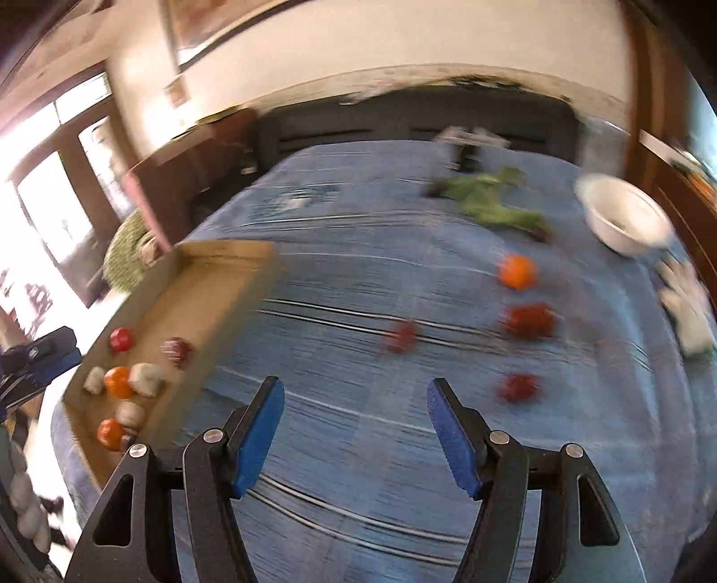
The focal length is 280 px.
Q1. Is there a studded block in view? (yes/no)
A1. No.

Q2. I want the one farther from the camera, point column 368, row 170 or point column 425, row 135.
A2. Point column 425, row 135 is deeper.

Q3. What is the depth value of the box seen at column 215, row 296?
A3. 289 mm, roughly.

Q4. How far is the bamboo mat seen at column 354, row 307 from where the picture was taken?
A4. I can't find the bamboo mat in this picture.

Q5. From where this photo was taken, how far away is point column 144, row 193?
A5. Approximately 1021 mm.

